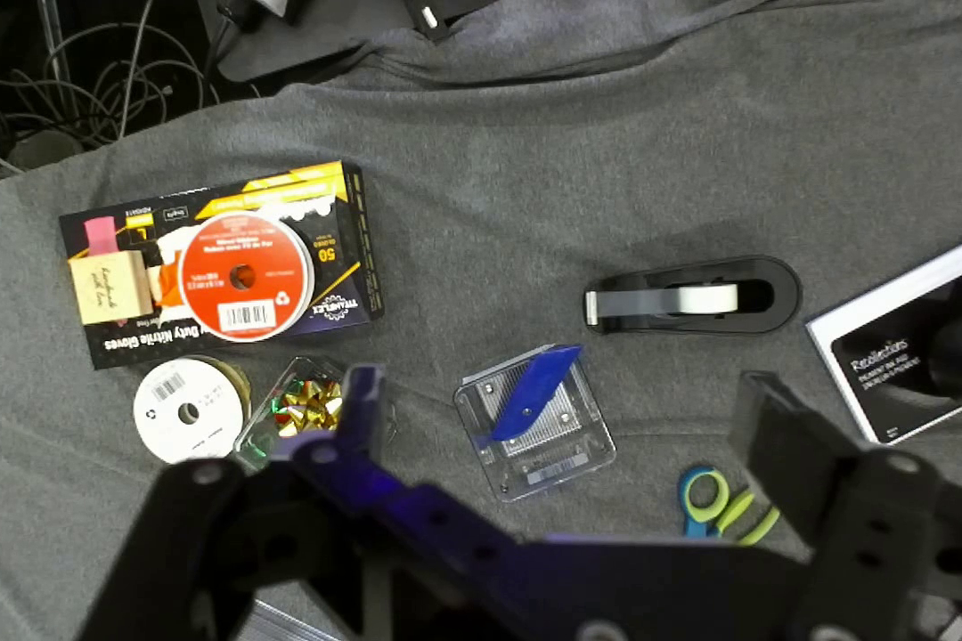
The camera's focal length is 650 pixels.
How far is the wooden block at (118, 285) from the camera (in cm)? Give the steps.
True size ≈ 5.6 cm
Edges: (76, 293), (147, 280)
Size in the image = √((147 − 76)² + (293 − 280)²) = 72 px
Distance from the camera = focal length × true size / size in the image = 650 × 5.6 / 72 = 50.6 cm
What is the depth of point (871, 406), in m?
0.565
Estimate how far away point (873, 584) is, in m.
0.079
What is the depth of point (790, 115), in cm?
54.7
